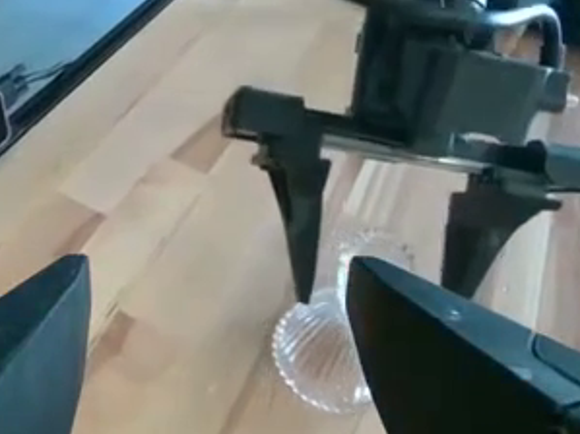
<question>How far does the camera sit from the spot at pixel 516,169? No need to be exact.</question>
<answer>0.31 meters</answer>
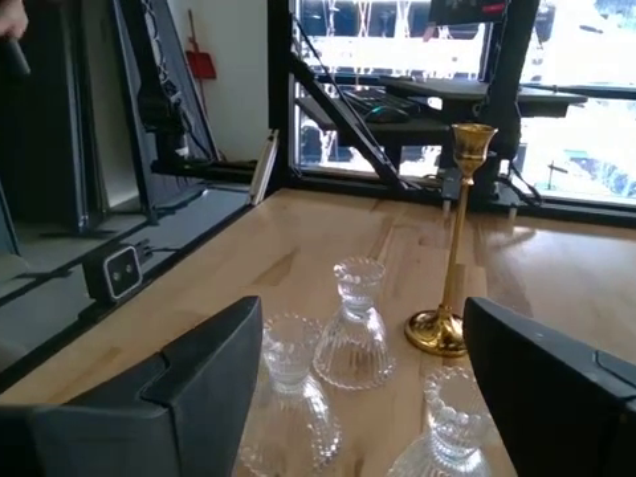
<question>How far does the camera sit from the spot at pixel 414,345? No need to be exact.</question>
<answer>0.38 meters</answer>
